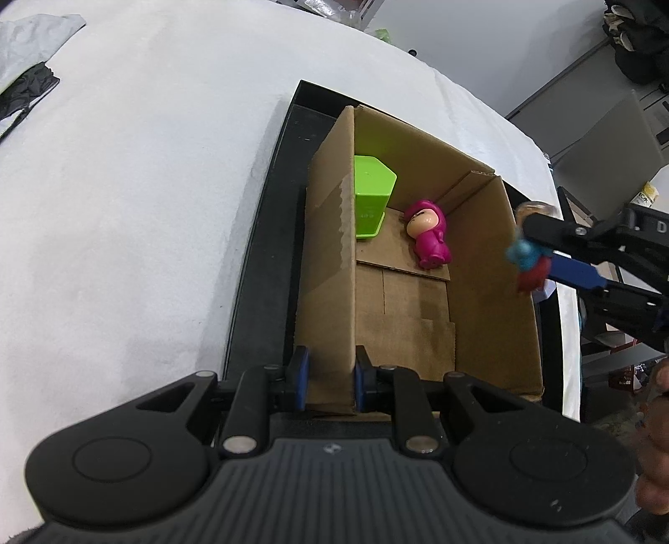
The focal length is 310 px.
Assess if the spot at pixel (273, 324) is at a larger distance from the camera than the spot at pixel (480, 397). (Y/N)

Y.

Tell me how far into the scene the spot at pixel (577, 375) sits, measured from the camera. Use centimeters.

37.6 cm.

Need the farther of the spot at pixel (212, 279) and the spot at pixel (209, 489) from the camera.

The spot at pixel (212, 279).

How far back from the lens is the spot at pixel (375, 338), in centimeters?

24.1 cm.

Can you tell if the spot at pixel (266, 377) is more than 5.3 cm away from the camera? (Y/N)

Y.

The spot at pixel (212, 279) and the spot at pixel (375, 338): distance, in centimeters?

13.3 cm.

